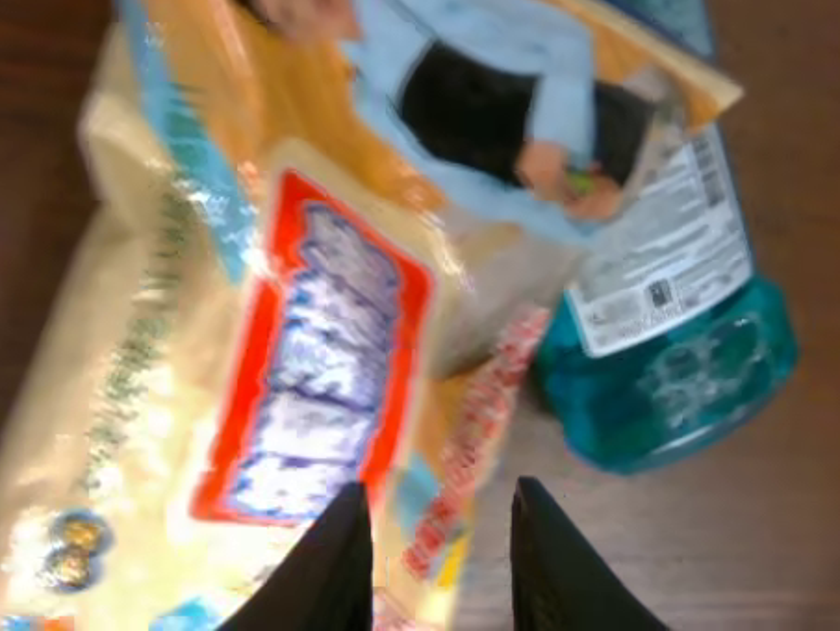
[INFO] the teal bottle distance (gripper tips): 9.4 centimetres
